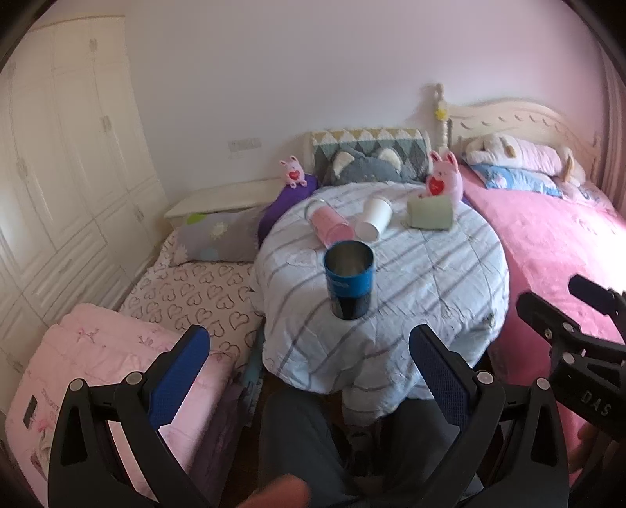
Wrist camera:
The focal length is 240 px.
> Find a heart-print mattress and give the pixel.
column 196, row 297
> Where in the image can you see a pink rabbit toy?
column 444, row 178
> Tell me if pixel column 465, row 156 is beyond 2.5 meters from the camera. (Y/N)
N
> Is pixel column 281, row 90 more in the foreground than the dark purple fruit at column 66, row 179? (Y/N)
dark purple fruit not found
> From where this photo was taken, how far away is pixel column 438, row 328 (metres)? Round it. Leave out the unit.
0.32
